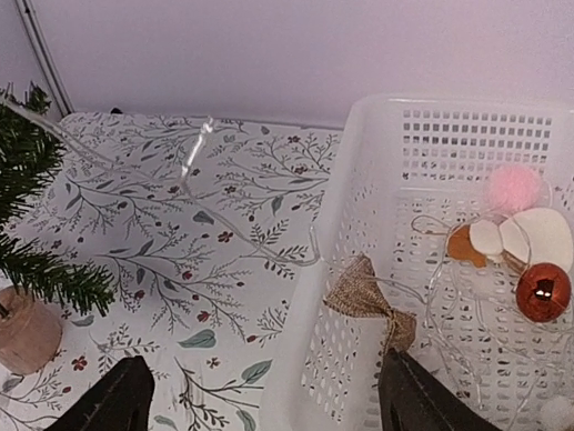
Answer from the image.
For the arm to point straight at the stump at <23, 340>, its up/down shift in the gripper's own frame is 16 cm down.
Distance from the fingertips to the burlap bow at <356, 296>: 14 cm.
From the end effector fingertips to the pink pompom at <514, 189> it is 33 cm.
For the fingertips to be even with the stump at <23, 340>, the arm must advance 13 cm.
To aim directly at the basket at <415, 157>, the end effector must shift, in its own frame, down.
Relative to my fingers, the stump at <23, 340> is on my left.
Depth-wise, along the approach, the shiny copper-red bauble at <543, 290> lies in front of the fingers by 10 cm.
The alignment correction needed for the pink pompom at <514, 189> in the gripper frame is 25 cm right and 5 cm down.
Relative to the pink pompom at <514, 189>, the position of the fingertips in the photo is lower.
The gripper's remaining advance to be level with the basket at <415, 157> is 29 cm.
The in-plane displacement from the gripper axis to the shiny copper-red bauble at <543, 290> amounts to 21 cm right and 8 cm down.
